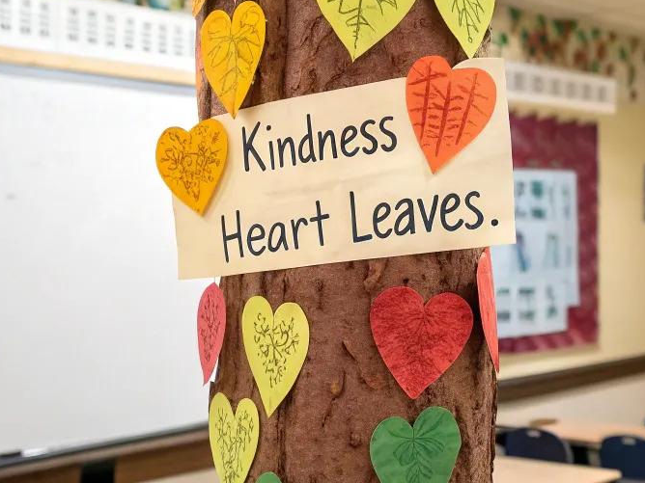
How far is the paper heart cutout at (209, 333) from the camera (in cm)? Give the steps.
Edge pixels: (211, 283), (211, 380)
Real span ≈ 9.8 cm
Apparent span = 380 − 283 = 97 px
Focal length ≈ 1090 px
Distance from the camera = focal length × real span ÷ apparent span = 1090 × 9.8 ÷ 97 = 110.1 cm
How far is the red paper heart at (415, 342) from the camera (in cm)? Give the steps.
Edge pixels: (412, 289), (413, 400)
Real span ≈ 9.8 cm
Apparent span = √((413 − 412)² + (400 − 289)²) = 111 px
Distance from the camera = focal length × real span ÷ apparent span = 1090 × 9.8 ÷ 111 = 96.2 cm
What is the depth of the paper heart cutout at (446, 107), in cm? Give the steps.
Edge pixels: (433, 56), (433, 174)
Real span ≈ 10.3 cm
Apparent span = 174 − 56 = 118 px
Distance from the camera = focal length × real span ÷ apparent span = 1090 × 10.3 ÷ 118 = 95.1 cm
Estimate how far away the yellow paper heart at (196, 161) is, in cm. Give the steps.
Edge pixels: (201, 120), (201, 215)
Real span ≈ 9.5 cm
Apparent span = 215 − 120 = 95 px
Distance from the camera = focal length × real span ÷ apparent span = 1090 × 9.5 ÷ 95 = 109.0 cm
